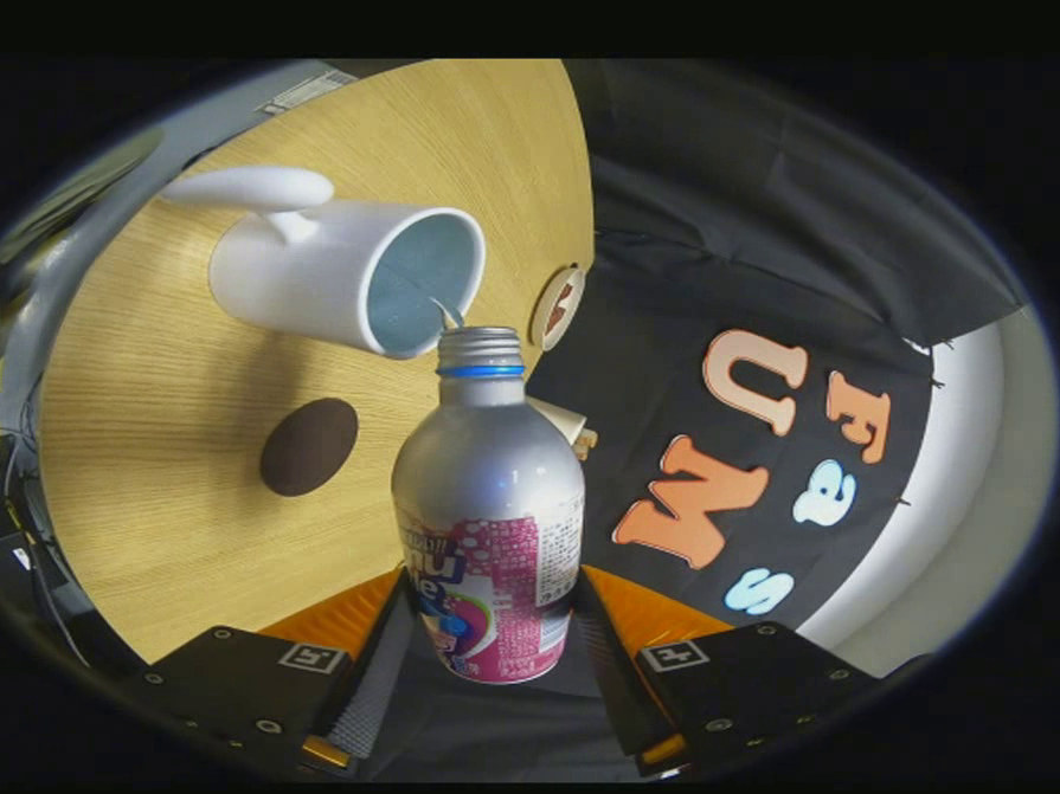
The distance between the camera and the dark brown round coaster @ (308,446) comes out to 260mm.
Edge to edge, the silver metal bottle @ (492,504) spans 61mm.
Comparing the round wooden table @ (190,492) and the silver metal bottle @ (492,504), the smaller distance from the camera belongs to the silver metal bottle.
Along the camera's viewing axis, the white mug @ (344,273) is 118mm out.
